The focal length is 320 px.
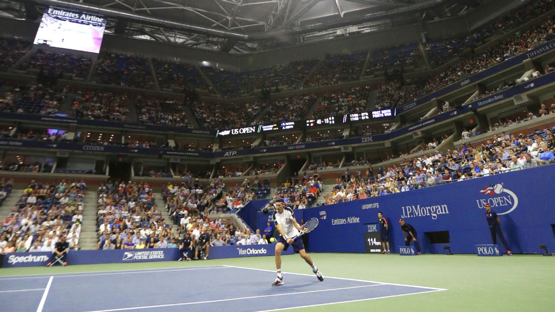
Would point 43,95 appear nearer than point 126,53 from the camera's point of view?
Yes

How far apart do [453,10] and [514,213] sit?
44153 millimetres

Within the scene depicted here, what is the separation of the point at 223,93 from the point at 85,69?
18.7 metres

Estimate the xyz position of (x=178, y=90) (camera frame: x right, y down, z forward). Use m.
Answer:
(-14.29, -9.51, 46.41)

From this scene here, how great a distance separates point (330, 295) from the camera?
5383mm

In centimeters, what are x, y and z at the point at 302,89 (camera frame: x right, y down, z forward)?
(357, -947, 4591)

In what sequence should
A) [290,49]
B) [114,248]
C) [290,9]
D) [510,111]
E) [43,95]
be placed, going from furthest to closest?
[290,49] > [290,9] > [43,95] > [510,111] > [114,248]

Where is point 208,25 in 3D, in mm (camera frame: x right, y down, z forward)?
(-10436, -19643, 48562)

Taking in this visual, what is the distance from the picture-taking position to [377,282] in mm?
6895

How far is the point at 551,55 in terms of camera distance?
26.2 m

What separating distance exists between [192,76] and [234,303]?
161ft

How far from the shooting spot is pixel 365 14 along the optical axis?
1802 inches

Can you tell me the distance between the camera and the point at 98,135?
38.2 metres

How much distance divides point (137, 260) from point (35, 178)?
20326 millimetres

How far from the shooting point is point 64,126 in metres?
36.8

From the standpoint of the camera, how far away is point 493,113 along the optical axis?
29.2 metres

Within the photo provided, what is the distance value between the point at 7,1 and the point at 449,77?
179ft

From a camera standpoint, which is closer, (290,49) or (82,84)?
(82,84)

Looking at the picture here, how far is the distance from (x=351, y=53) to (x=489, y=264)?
45.7 metres

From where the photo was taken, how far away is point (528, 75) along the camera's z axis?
84.5ft

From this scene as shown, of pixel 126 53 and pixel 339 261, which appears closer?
pixel 339 261

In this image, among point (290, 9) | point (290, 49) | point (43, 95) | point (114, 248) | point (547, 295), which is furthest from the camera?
point (290, 49)

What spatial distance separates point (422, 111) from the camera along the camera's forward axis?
3619 cm
